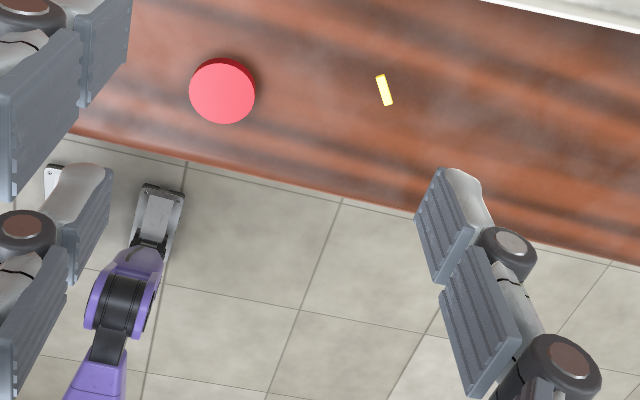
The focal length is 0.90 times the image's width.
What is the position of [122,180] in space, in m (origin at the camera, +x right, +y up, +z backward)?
(-0.442, 0.044, -1.288)

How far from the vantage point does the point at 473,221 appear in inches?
5.76

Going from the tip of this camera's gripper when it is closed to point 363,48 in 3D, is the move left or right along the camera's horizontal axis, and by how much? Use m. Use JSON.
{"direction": "right", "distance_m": 0.039}

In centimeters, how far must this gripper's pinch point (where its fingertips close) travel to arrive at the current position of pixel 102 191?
4.9

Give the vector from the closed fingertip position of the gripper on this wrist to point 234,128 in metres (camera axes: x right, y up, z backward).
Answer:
(-0.047, 0.045, -0.242)

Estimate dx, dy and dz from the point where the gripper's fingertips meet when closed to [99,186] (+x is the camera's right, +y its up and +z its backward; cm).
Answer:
(-4.9, 0.0, -0.5)

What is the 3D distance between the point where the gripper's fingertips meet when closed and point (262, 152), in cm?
25.6

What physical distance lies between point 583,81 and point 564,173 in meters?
0.072

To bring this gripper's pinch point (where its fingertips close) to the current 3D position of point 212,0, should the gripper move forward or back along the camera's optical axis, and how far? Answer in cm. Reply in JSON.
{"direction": "forward", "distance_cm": 19.2}

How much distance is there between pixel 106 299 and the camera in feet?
2.841

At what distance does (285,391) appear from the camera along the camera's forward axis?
5.664 feet

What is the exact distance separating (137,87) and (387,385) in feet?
4.984

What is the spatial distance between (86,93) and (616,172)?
15.88 inches

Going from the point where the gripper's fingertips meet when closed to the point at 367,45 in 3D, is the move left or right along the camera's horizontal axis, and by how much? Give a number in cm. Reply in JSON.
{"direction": "right", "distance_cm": 4.1}

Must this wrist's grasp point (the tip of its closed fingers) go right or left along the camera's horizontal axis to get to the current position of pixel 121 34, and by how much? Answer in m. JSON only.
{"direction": "left", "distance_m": 0.036}

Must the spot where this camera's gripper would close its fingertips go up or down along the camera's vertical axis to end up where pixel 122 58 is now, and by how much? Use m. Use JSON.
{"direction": "up", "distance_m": 0.031}

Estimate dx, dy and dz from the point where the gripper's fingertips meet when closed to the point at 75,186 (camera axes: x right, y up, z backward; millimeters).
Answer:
(-54, 0, -1)

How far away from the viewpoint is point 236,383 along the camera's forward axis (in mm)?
1700

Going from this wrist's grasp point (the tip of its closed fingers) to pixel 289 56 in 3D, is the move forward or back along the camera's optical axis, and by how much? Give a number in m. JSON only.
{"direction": "forward", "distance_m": 0.213}

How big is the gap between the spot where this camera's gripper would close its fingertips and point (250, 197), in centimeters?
117.8
